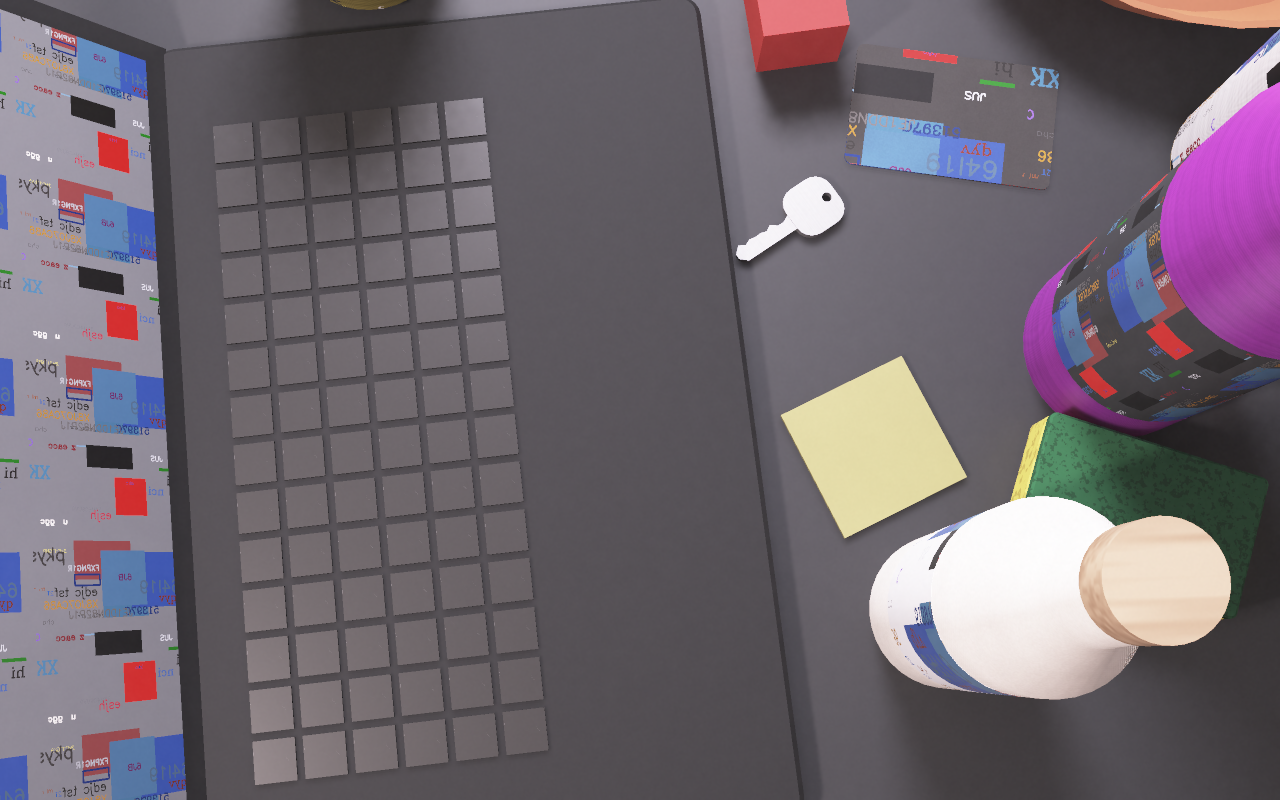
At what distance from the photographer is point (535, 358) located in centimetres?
55.5

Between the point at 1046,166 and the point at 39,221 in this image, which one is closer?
the point at 39,221

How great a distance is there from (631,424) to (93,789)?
0.235 metres

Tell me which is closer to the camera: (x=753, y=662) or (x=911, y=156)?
(x=753, y=662)

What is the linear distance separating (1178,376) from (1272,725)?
172mm

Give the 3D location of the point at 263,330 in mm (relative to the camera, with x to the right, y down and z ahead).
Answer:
(-150, -28, 555)

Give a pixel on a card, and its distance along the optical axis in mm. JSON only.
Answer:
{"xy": [952, 116], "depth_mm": 586}

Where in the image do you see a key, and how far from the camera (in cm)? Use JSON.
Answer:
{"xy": [799, 216], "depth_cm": 57.5}

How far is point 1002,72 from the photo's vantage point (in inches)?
23.23

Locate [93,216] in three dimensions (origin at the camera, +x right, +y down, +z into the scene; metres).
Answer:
(-0.208, -0.070, 0.531)

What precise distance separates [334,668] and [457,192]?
195 mm

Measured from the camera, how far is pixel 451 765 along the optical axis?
0.527 m

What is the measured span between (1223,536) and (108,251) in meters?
0.438

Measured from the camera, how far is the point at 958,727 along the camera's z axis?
0.542m

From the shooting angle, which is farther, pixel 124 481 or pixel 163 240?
pixel 163 240

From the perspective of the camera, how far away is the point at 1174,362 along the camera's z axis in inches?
17.77

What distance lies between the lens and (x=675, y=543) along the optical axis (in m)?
0.542

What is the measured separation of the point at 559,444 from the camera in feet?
1.801

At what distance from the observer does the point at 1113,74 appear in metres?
0.591
